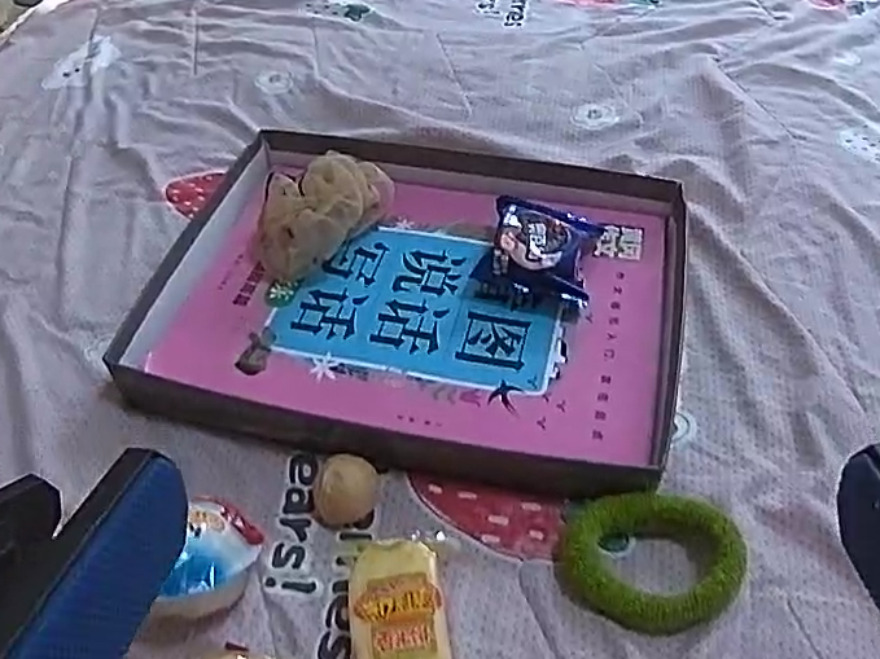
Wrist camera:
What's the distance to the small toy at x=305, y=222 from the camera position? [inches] The depth is 18.7in.
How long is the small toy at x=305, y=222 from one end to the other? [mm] 93mm or so.
